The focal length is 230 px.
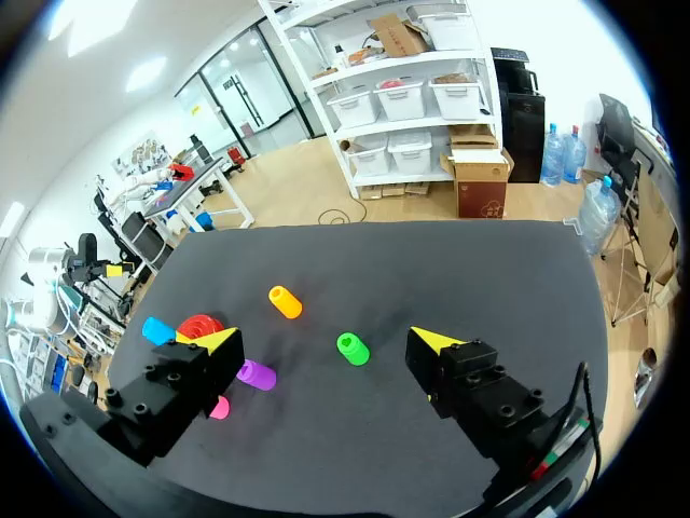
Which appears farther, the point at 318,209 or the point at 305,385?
the point at 318,209

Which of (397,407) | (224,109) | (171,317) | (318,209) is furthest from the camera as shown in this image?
(224,109)

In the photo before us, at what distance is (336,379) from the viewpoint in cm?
25.6

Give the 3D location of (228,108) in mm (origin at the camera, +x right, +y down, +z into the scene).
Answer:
(-2202, -3031, 3745)

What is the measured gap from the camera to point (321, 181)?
7.563 ft

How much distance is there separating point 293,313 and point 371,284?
0.417ft

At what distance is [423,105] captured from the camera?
109.6 centimetres

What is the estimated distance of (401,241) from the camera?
0.37 m

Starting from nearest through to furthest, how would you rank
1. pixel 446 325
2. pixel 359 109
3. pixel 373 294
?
pixel 446 325 → pixel 373 294 → pixel 359 109

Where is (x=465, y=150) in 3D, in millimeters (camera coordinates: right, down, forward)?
(817, -626, 1132)

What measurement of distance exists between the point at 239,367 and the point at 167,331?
0.31 m

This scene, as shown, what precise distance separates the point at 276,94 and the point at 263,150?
4.048 feet

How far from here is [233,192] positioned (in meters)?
2.08

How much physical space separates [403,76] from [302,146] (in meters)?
2.38

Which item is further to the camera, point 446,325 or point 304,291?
point 304,291

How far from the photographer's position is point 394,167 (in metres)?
1.63

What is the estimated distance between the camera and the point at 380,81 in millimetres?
1468

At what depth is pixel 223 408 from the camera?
0.838 feet

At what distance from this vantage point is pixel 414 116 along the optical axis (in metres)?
1.18

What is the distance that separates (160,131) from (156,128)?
0.342ft

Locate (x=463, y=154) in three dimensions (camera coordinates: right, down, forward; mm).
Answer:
(777, -579, 1109)

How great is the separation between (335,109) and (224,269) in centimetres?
137.6

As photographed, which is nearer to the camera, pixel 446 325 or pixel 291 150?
pixel 446 325
